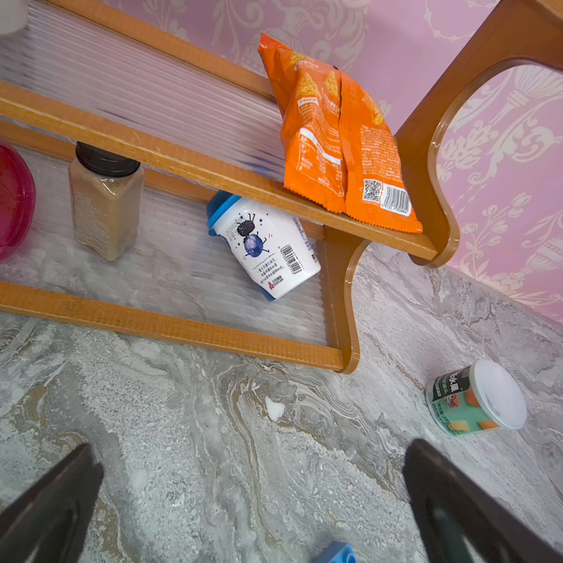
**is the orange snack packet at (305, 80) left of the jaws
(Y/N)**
N.

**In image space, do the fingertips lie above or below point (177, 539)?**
The fingertips appear above point (177, 539) in the shot.

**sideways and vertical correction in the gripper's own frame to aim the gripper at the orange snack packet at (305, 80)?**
Go 3.6 centimetres right and 10.3 centimetres up.

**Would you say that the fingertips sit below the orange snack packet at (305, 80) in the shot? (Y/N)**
Y.

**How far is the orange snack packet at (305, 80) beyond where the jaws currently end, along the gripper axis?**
Around 18.9 centimetres forward.

